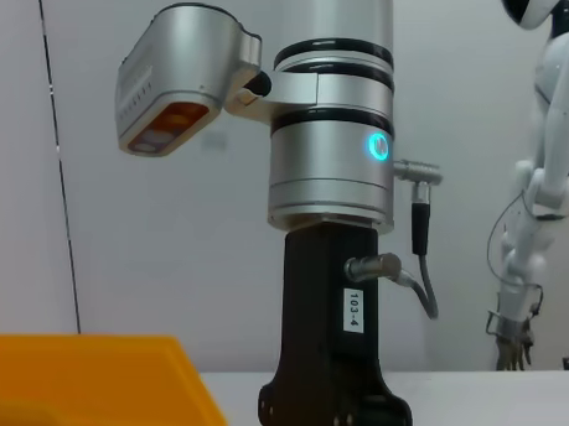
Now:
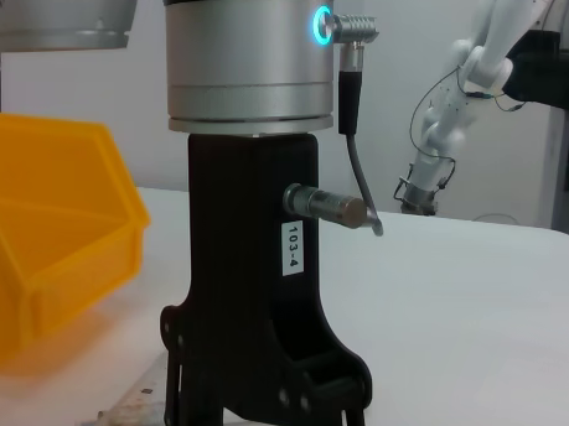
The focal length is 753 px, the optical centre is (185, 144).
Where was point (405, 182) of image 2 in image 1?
[495, 315]
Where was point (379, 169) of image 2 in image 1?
[467, 301]
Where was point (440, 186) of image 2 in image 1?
[534, 312]
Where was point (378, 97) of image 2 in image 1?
[450, 227]
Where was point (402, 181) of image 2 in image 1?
[491, 314]
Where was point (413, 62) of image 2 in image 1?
[478, 187]
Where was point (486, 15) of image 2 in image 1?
[540, 137]
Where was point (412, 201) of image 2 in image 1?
[506, 334]
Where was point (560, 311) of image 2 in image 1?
out of view
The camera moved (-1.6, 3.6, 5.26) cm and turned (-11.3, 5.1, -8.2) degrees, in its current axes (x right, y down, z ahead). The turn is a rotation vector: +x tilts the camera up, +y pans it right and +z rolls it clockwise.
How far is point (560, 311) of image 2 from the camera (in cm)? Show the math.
Same point in image 1: out of view, so can't triangulate
Depth ≈ 51.9 cm
